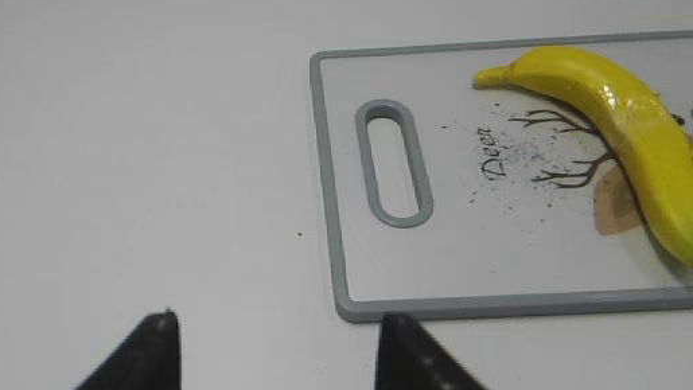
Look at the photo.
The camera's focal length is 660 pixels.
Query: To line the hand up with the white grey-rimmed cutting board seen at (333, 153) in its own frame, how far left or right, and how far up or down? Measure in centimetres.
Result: 4.1 centimetres to the right; 6.1 centimetres down
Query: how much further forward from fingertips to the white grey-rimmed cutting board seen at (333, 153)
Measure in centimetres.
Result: 32.3 centimetres
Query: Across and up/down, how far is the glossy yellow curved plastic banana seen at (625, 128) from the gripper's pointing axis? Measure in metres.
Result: 0.218 metres to the right; 0.037 metres down
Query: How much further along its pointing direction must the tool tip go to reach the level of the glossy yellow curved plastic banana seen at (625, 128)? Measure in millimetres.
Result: 299 millimetres
